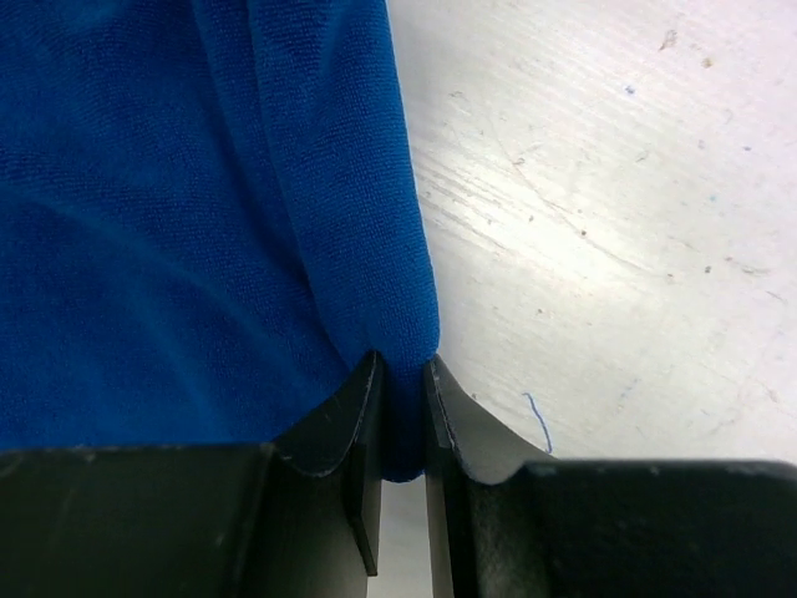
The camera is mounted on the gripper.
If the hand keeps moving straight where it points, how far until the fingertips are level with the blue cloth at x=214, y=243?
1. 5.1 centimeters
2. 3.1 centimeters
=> 2
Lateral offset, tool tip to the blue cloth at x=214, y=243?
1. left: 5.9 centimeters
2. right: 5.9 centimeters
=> 1
